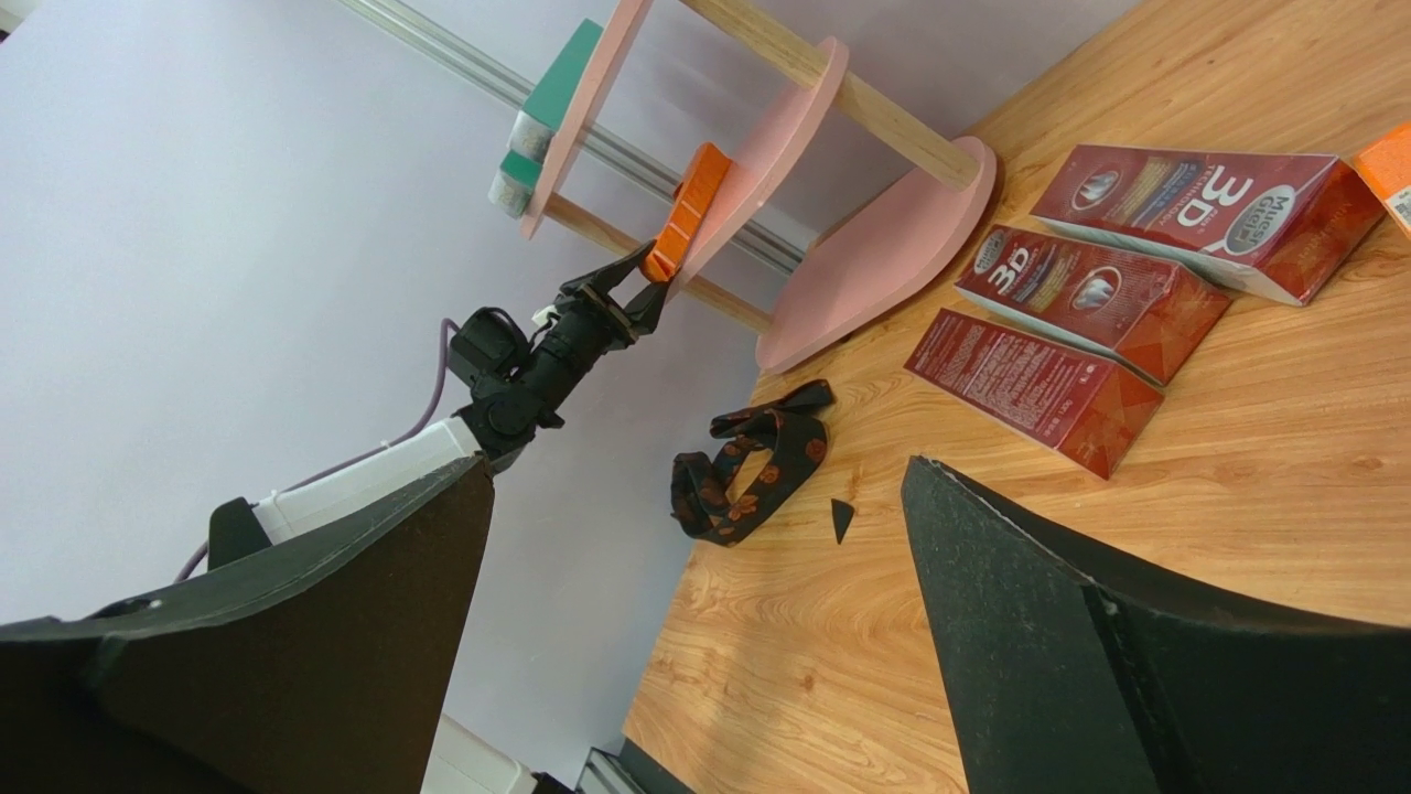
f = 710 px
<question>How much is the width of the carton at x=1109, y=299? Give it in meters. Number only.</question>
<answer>0.064</answer>
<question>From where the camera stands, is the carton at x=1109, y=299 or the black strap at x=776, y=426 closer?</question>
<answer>carton</answer>
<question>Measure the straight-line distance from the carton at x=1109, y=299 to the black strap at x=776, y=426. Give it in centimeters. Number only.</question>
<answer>33.9</answer>
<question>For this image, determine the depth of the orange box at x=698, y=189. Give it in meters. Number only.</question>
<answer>0.759</answer>
